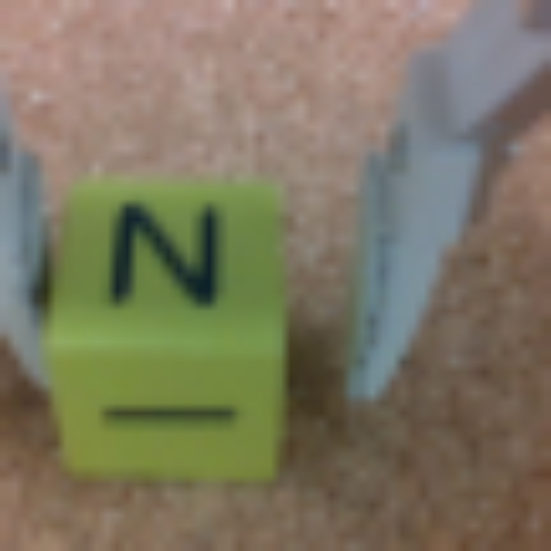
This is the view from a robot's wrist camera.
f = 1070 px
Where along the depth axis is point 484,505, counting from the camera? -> Around 169 mm.
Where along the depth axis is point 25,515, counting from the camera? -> Around 163 mm.
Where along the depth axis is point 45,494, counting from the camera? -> Around 166 mm.
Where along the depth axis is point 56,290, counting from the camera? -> Around 150 mm.
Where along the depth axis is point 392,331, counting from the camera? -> Around 162 mm.
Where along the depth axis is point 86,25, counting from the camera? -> Around 247 mm.
